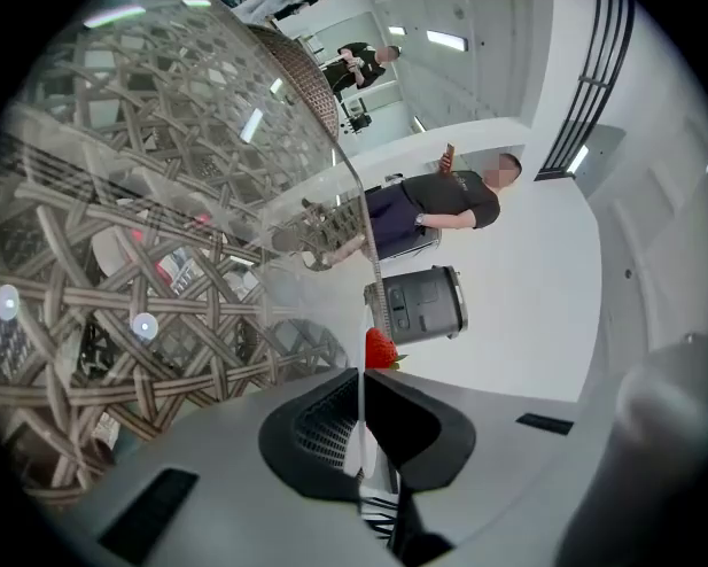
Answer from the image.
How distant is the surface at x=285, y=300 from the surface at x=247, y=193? 9.7 centimeters
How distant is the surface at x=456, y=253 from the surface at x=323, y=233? 200.5 centimeters
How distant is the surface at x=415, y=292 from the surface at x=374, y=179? 117.7 centimeters
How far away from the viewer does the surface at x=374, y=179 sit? 156.3 centimeters
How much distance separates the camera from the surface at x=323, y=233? 23.3 centimeters
